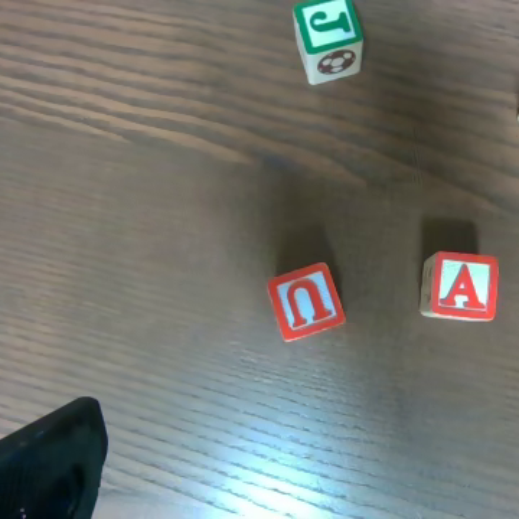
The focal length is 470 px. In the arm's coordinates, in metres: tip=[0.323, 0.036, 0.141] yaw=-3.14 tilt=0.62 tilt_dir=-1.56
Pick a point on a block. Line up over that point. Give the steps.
Block: at (302, 290)
Going straight down, the gripper lands at: (322, 373)
Offset right in the image ≈ -0.010 m
Offset up in the image ≈ 0.040 m
Image right, in the arm's axes = (cos(yaw), sin(yaw)) = (cos(-3.14), sin(-3.14)) = (-1.000, -0.002)
Image up, in the arm's axes = (-sin(yaw), cos(yaw)) = (0.002, -1.000)
Move = offset right · image right + offset up · image up = -0.010 · (-1.000, -0.002) + 0.040 · (0.002, -1.000) = (0.010, -0.040) m
Target = tip + move = (0.323, 0.036) + (0.010, -0.040) = (0.333, -0.004) m
Length of the move = √(0.010² + (-0.040)²) = 0.041 m
Lined up already (within 0.02 m)? 0.041 ≥ 0.02, so no
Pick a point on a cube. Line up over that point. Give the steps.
Cube: at (327, 29)
Going straight down, the gripper lands at: (322, 373)
Offset right in the image ≈ 0.001 m
Offset up in the image ≈ 0.172 m
Image right, in the arm's axes = (cos(yaw), sin(yaw)) = (cos(-3.14), sin(-3.14)) = (-1.000, -0.002)
Image up, in the arm's axes = (-sin(yaw), cos(yaw)) = (0.002, -1.000)
Move = offset right · image right + offset up · image up = 0.001 · (-1.000, -0.002) + 0.172 · (0.002, -1.000) = (-0.001, -0.172) m
Target = tip + move = (0.323, 0.036) + (-0.001, -0.172) = (0.322, -0.136) m
Length of the move = √((-0.001)² + (-0.172)²) = 0.172 m
Lined up already (within 0.02 m)? 0.172 ≥ 0.02, so no
